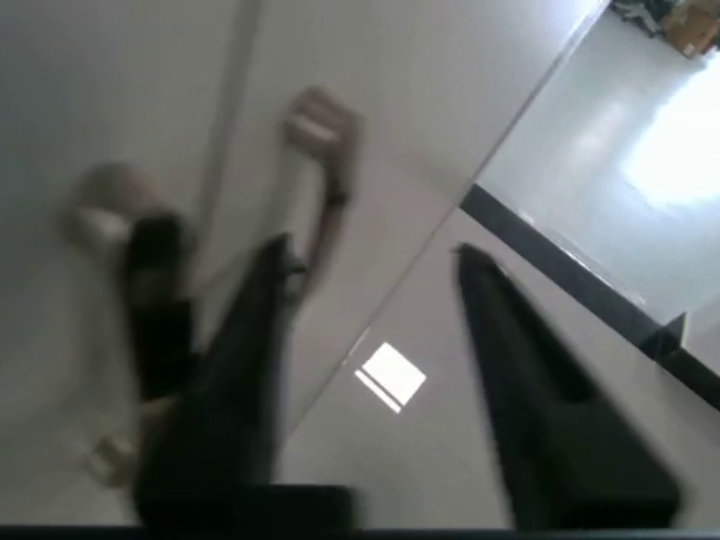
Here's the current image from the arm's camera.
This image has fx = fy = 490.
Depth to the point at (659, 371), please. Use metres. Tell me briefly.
Roughly 1.27 meters from the viewpoint.
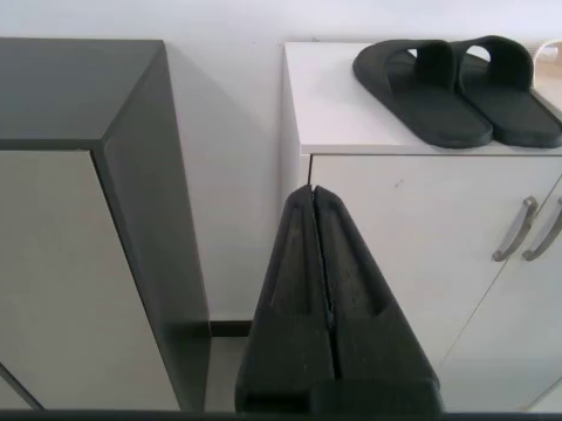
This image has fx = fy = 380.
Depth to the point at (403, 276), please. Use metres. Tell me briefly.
Roughly 0.51 meters from the viewpoint.
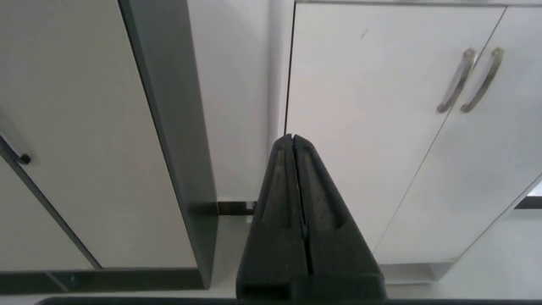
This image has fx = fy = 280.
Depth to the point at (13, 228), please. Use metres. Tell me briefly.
Roughly 0.60 meters from the viewpoint.
